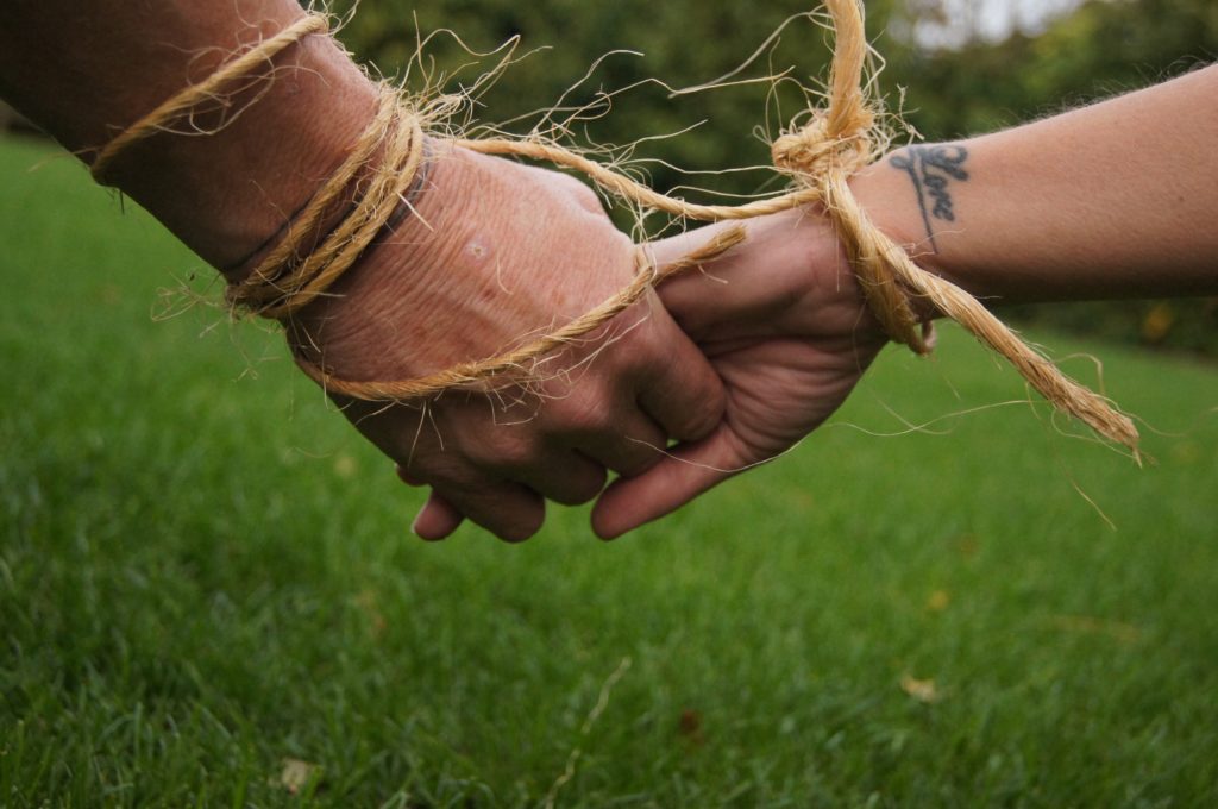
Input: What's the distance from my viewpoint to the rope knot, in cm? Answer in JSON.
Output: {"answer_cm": 46.1}
